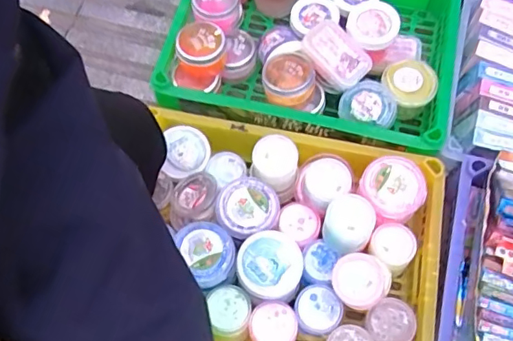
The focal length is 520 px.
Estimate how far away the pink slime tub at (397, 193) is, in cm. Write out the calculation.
Edges: (358, 188), (427, 188)
Real size ≈ 8.3 cm
Apparent size = 427 − 358 = 69 px
Distance from the camera = focal length × real size / apparent size = 520 × 8.3 / 69 = 62.6 cm
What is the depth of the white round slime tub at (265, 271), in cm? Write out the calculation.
Edges: (269, 230), (269, 301)
Real size ≈ 7.9 cm
Apparent size = 301 − 230 = 71 px
Distance from the camera = focal length × real size / apparent size = 520 × 7.9 / 71 = 57.9 cm
